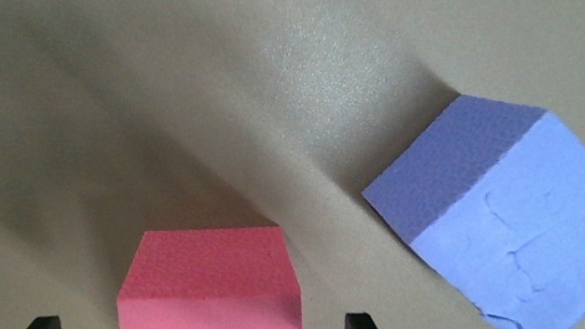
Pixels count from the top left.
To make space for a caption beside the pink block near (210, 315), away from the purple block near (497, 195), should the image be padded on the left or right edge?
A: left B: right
A
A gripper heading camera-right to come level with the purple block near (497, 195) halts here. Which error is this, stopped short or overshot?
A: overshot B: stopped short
B
